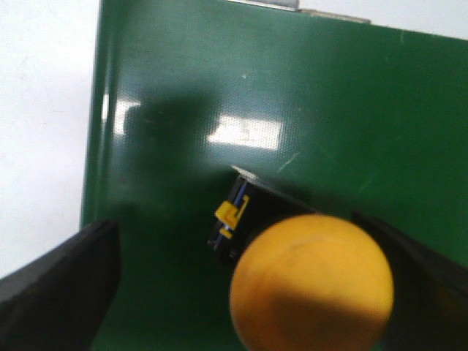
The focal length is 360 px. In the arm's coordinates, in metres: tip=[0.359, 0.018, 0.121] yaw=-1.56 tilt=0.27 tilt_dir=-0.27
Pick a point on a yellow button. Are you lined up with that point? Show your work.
Yellow button: at (310, 284)
Going straight down, the gripper lands at: (233, 263)
Offset right in the picture ≈ 0.015 m
Offset up in the picture ≈ 0.008 m, ignoring height (the point only appears below the landing spot because of the viewpoint)
Picture right, in the arm's axes = (cos(yaw), sin(yaw)) = (cos(-1.56), sin(-1.56)) = (0.011, -1.000)
Picture up, in the arm's axes = (-sin(yaw), cos(yaw)) = (1.000, 0.011)
Move = offset right × picture right + offset up × picture up = 0.015 × (0.011, -1.000) + 0.008 × (1.000, 0.011) = (0.008, -0.015) m
Goal = tip + move = (0.359, 0.018) + (0.008, -0.015) = (0.367, 0.003) m
Length of the move = √(0.008² + (-0.015)²) = 0.017 m
Lined up (within 0.02 m)? 0.017 < 0.02, so yes
